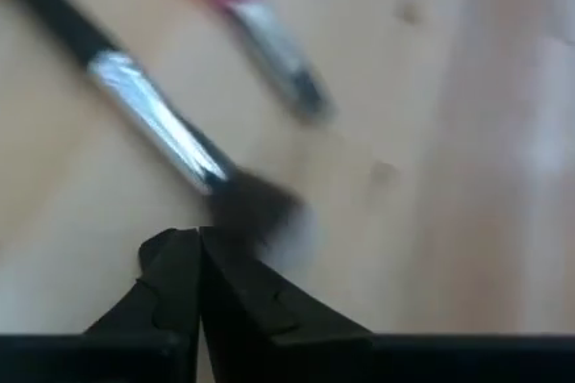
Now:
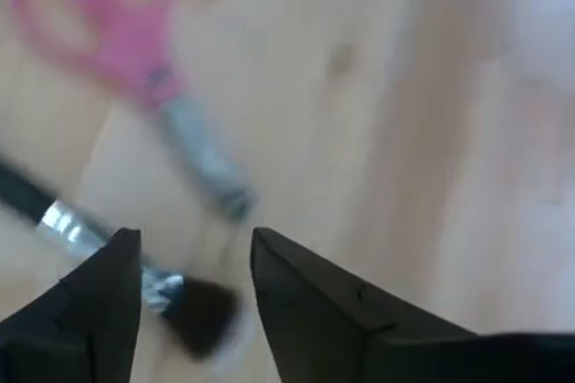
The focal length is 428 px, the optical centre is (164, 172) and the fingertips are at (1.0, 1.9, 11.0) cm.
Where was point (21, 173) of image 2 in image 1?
[88, 18]
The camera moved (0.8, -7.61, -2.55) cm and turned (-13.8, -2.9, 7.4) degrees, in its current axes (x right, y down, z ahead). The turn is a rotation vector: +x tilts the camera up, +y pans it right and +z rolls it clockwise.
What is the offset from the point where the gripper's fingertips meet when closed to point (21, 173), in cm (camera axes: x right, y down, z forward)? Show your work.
Same point in image 1: (88, 18)
Lens distortion: small
Without the rotation = (88, 18) rotated by (13.8, 2.9, -7.4) degrees = (74, -98)
Disparity in y = -98 − 173 = -271 px
Pixels from centre = -98 − 172 = -270 px
Depth = (focal length × move down − pixels from centre × move ahead) / disparity = (428 × (-7.61) − (-270) × (-2.55)) / (-271) = (-3257.08 − 688.5) / (-271) = -3945.58 / (-271) = 14.6 cm
Right of the camera = (x − centre x) × depth / focal length = (21 − 164) × 14.6 / 428 = -4.9 cm
Down from the camera = (y − centre y) × depth / focal length = (173 − 172) × 14.6 / 428 = 0.0 cm
Offset = (right, down, depth) − fingertips = (-4.9, 0.0, 14.6) − (1.0, 1.9, 11.0) = (-5.9, -1.9, 3.6) cm
Between the fingers? no
